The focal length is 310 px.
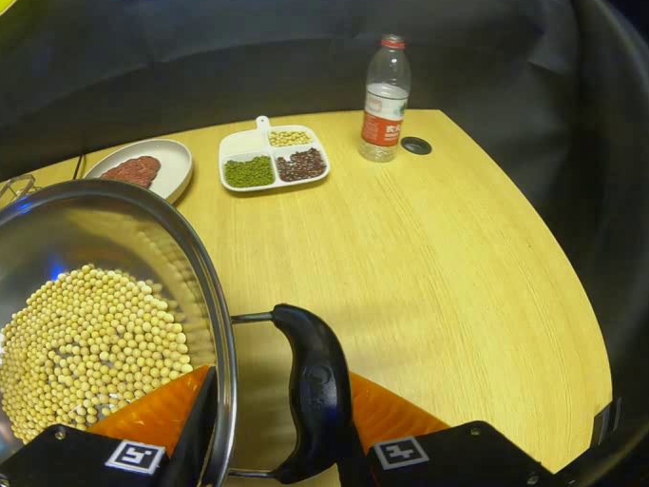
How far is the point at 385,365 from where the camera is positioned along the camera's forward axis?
256mm

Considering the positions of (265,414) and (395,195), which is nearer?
(265,414)

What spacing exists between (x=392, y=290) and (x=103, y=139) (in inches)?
22.79

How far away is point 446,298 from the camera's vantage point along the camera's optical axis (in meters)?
0.305

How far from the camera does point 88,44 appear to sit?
269 millimetres

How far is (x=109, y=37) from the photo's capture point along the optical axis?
0.278m

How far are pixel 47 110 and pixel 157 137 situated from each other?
0.791ft

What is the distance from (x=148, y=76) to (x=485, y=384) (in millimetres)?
659

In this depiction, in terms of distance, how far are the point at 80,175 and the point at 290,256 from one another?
437 millimetres

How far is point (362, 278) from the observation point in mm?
317

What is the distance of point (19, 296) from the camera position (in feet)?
0.479

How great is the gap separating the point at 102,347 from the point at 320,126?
1.644ft

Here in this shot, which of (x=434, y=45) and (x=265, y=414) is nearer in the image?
(x=265, y=414)

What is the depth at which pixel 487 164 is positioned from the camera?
471 millimetres

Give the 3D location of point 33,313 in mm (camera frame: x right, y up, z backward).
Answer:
(-214, -62, -145)

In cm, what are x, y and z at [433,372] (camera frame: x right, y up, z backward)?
(10.9, -13.4, -25.2)

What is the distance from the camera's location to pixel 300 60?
1.409ft

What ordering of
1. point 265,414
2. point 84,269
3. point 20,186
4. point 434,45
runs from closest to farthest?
point 84,269 < point 265,414 < point 20,186 < point 434,45

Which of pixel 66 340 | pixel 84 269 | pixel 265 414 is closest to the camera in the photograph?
pixel 66 340

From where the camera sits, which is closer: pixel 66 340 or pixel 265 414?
pixel 66 340

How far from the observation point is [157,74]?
37.4 centimetres

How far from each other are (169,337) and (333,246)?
0.719 feet

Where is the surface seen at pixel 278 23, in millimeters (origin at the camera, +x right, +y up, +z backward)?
(-47, 395, -360)
